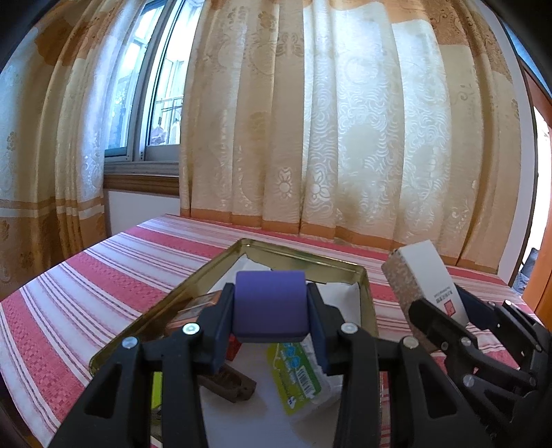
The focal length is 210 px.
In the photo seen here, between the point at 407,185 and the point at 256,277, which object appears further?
the point at 407,185

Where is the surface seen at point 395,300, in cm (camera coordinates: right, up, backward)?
(21.0, -10.8, -29.7)

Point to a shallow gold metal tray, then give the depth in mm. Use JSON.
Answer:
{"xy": [363, 276], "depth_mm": 273}

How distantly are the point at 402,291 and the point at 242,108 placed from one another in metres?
0.479

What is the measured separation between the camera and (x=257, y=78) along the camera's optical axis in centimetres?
39.8

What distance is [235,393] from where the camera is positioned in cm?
12.6

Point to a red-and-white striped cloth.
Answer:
(86, 276)

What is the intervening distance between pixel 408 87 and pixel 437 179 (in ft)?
0.797

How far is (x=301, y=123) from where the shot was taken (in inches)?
16.67

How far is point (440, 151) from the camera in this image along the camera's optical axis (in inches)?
14.07

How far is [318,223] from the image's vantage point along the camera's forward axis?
0.502 m

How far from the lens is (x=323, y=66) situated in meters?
0.338

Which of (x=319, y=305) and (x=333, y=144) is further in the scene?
(x=333, y=144)

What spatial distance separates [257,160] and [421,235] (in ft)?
1.531

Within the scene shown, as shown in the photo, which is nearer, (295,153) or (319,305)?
(319,305)

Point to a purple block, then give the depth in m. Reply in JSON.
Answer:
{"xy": [269, 303], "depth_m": 0.104}

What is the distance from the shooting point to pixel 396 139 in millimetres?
375

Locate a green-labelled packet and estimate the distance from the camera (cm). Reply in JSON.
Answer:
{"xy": [297, 376], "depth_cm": 12.3}

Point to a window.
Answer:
(152,86)

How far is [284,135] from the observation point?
437 mm

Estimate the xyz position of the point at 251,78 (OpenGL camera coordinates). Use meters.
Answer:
(-0.044, 0.373, -0.396)

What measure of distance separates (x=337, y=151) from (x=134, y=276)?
468mm
